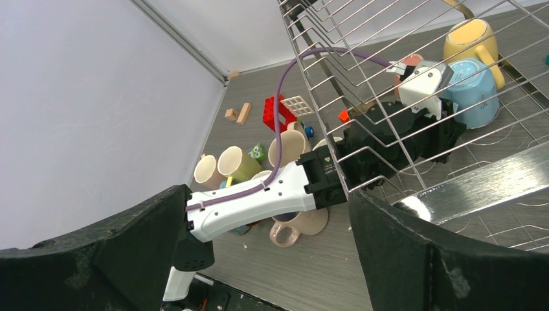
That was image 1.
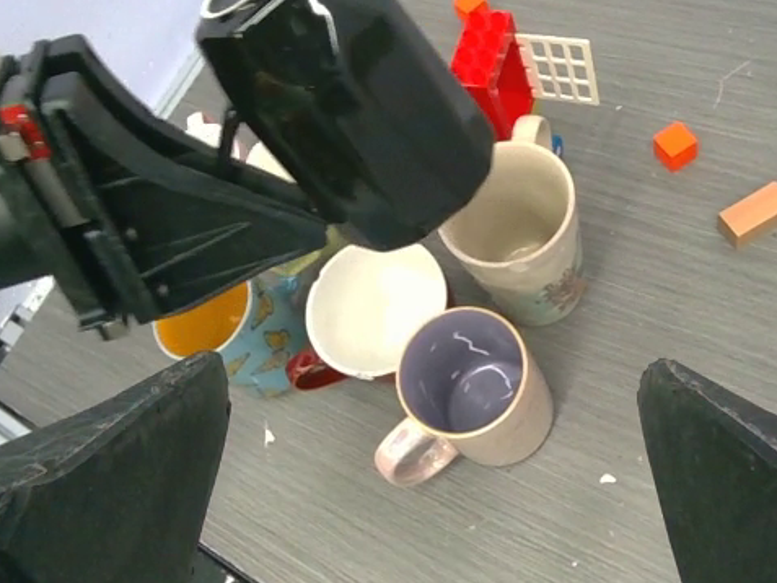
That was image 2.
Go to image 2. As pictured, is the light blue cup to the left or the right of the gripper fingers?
Left.
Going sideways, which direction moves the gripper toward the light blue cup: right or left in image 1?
Right.
